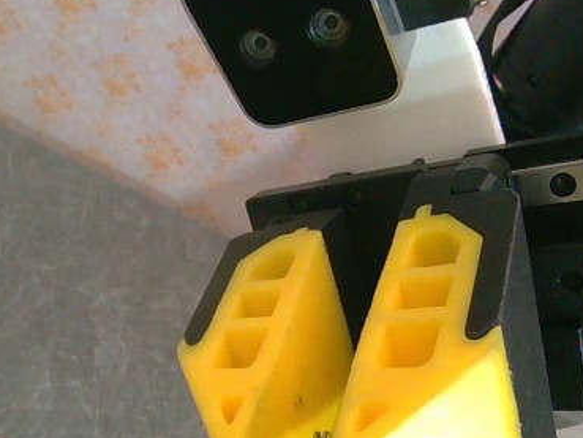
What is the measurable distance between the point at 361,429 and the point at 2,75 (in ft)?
2.469

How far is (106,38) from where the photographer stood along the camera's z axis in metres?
0.692

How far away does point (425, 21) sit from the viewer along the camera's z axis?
14.7 centimetres

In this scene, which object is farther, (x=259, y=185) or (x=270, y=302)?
(x=259, y=185)

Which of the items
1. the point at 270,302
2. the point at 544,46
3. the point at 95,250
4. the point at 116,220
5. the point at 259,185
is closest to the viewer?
the point at 270,302

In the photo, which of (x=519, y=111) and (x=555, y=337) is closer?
(x=555, y=337)

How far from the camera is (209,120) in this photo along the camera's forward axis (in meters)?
0.710

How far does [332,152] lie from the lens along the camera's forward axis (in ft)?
0.593

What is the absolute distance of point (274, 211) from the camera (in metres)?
0.174

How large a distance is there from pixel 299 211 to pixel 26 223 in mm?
518

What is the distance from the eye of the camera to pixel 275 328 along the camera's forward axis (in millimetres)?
123

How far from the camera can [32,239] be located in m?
0.604

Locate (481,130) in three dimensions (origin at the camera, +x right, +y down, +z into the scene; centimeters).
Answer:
(5.1, -2.4, 16.8)

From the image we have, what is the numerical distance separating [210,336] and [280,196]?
5.7cm

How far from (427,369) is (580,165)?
0.078 m

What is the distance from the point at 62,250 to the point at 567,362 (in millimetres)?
542

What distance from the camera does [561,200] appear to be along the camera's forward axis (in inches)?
6.03

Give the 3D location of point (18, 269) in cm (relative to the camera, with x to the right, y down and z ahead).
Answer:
(-24.8, 4.7, 56.9)

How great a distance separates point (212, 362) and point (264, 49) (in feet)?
0.254

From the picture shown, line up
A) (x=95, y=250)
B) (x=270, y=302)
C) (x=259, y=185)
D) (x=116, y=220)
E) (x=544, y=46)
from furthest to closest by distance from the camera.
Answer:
(x=259, y=185)
(x=116, y=220)
(x=95, y=250)
(x=544, y=46)
(x=270, y=302)

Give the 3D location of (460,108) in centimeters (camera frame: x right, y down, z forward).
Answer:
(4.5, -2.9, 16.6)

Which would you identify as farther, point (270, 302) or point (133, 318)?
point (133, 318)

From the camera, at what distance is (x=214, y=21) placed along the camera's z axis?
6.03 inches
